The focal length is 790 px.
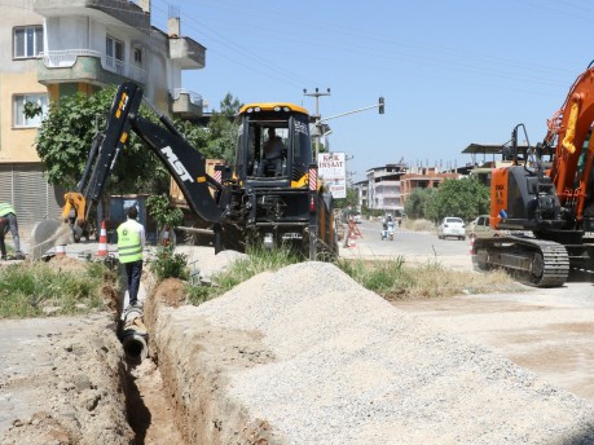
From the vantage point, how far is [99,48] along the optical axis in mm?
32082

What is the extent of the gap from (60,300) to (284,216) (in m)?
4.98

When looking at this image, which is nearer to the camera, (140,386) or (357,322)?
(357,322)

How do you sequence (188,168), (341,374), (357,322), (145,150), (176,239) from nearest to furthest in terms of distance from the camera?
(341,374), (357,322), (188,168), (176,239), (145,150)

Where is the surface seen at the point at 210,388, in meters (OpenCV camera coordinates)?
(-0.70, 1.35, 6.45)

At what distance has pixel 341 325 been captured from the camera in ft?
24.1

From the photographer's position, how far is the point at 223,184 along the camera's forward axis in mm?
15078

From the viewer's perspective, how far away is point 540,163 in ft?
52.5

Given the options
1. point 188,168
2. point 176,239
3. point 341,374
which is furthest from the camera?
point 176,239

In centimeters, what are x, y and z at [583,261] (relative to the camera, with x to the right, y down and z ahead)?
(601, 83, 1630)

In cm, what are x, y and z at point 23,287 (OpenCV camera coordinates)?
(-372, 90, 1100)

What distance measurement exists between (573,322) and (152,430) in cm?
571

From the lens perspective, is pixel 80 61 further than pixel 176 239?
Yes

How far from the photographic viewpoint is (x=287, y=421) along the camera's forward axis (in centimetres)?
529

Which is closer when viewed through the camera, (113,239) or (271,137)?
(271,137)

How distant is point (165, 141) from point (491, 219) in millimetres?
7229

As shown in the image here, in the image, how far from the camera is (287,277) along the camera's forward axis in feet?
31.3

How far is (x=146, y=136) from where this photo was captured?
14365 mm

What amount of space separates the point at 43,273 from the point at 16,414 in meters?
6.45

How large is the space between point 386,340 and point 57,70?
27.5m

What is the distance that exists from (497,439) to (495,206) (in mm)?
13145

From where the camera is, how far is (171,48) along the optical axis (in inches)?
1589

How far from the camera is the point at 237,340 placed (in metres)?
7.90
